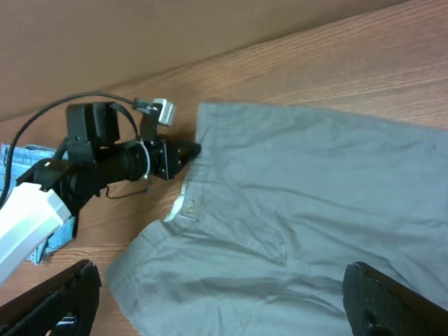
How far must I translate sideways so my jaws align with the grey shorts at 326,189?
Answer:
right by 166 millimetres
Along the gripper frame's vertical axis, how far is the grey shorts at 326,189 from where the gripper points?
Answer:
down by 163 millimetres
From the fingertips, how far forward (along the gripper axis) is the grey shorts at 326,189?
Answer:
about 353 millimetres
